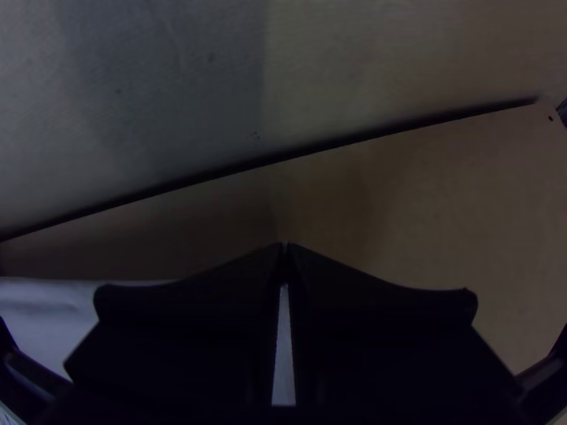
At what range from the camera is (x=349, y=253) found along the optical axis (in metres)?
0.160

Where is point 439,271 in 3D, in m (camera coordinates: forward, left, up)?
(0.148, -0.097, -0.040)

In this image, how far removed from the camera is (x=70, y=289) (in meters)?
0.159

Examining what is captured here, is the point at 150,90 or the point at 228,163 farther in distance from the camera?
the point at 228,163

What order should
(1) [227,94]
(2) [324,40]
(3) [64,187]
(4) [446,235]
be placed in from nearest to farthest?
1. (2) [324,40]
2. (1) [227,94]
3. (4) [446,235]
4. (3) [64,187]

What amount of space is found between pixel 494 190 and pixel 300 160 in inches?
5.75

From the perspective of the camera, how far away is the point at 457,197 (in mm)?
156

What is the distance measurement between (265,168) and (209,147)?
41 millimetres

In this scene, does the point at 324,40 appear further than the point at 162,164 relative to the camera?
No

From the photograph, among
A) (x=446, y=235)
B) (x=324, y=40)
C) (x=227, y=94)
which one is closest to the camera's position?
(x=324, y=40)

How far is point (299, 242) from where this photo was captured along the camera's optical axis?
166mm

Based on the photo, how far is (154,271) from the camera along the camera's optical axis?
0.175 metres

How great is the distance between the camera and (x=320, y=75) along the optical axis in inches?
5.08

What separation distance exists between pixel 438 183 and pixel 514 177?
0.243 ft

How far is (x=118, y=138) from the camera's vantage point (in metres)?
0.142

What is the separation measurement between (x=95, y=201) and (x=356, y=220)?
22.5 cm

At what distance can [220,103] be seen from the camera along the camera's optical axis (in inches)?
5.37

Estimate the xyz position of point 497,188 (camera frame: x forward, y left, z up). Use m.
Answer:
(0.152, -0.155, 0.012)

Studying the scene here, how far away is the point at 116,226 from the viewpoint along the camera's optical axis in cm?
18.9

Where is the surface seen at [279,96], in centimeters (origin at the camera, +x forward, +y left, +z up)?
(14.0, 0.2, 6.4)

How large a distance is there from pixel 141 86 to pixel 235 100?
5.2 centimetres

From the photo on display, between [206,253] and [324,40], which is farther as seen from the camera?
[206,253]

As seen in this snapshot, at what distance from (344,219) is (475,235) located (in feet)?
0.304
